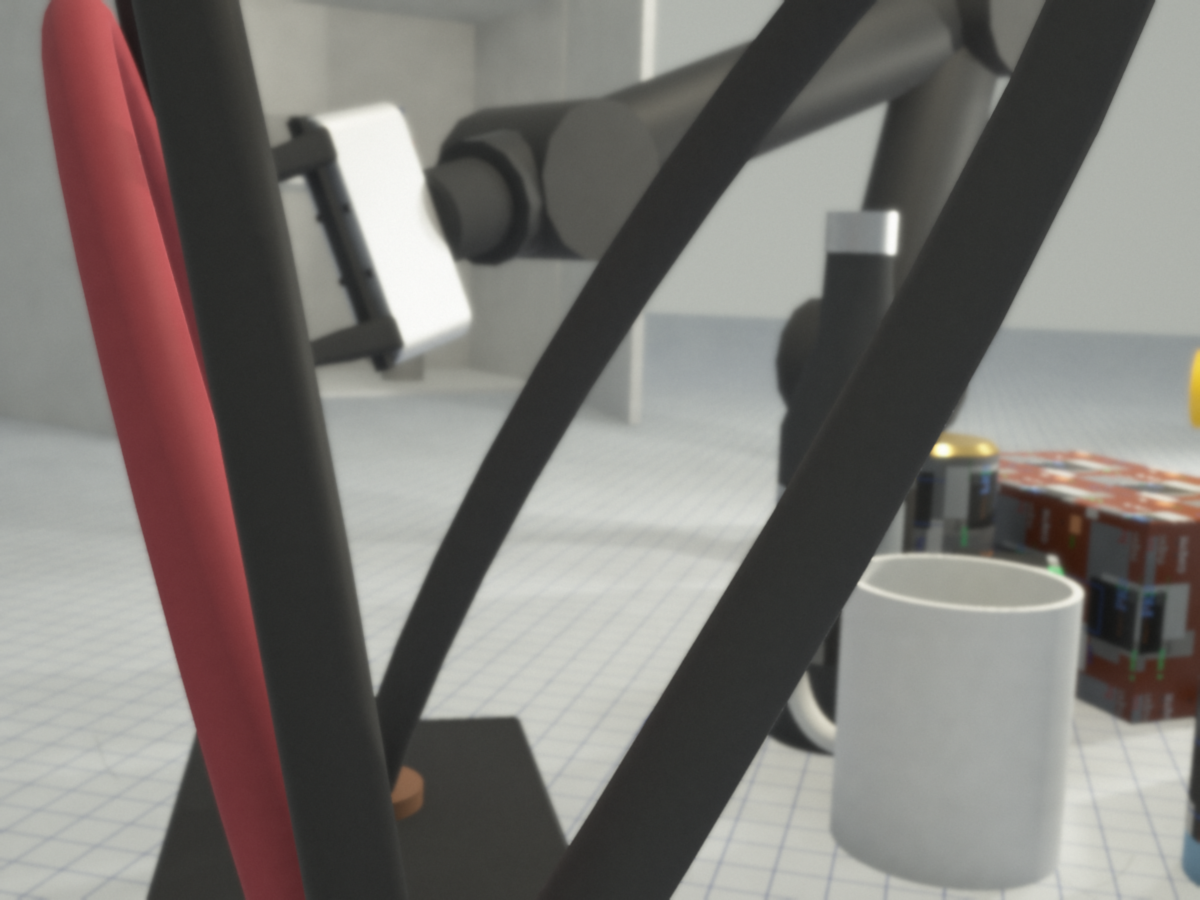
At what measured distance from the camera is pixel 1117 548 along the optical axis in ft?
2.054

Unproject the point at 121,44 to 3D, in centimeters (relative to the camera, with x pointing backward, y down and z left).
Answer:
(-25.9, -7.9, 9.3)

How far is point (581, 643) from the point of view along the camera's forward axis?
72.4 centimetres

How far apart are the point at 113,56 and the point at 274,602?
12.0 cm

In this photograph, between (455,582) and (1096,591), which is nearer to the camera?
(455,582)

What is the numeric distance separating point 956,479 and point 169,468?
1.826 ft

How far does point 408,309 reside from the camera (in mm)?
686

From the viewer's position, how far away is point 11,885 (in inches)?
17.03

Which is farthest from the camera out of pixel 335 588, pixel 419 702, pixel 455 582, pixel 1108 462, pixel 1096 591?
pixel 1108 462

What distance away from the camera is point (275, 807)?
13.2 centimetres

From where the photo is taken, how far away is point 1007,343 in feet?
12.637

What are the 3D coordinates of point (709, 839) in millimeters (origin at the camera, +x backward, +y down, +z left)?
(-484, 142, -40)

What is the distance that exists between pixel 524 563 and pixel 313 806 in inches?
31.13

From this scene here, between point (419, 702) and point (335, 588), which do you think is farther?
point (419, 702)

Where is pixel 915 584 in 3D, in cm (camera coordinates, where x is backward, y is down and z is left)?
(-51.6, 5.2, -12.3)

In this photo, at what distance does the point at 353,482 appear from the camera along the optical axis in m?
1.202

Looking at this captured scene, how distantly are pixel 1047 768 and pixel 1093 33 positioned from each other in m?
0.352

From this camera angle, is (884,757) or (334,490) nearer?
(334,490)

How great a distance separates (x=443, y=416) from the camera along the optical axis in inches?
67.27

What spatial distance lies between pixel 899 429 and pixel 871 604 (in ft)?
1.066

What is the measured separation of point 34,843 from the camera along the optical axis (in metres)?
0.463

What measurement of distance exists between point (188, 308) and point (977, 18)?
0.753 meters

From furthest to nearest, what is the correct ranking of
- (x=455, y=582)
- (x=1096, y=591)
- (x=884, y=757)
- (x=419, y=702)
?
1. (x=1096, y=591)
2. (x=884, y=757)
3. (x=419, y=702)
4. (x=455, y=582)
